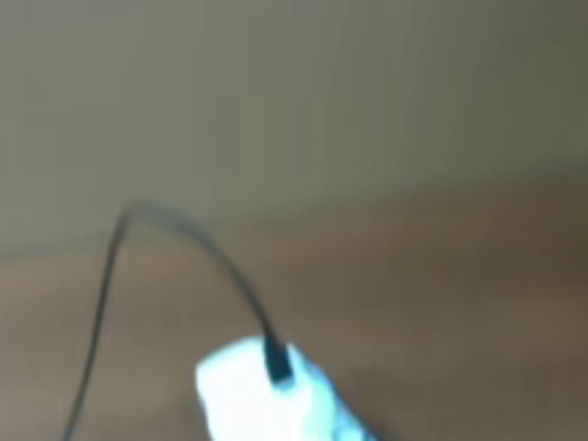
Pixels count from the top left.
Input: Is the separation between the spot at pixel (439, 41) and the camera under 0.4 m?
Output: no
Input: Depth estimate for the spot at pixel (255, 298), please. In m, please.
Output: 0.650 m
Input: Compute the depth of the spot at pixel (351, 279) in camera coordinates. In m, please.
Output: 0.659 m
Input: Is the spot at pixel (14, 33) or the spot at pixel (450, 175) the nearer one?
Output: the spot at pixel (14, 33)
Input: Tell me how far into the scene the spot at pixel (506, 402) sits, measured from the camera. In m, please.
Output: 0.544 m
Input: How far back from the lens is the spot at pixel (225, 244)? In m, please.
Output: 0.713 m
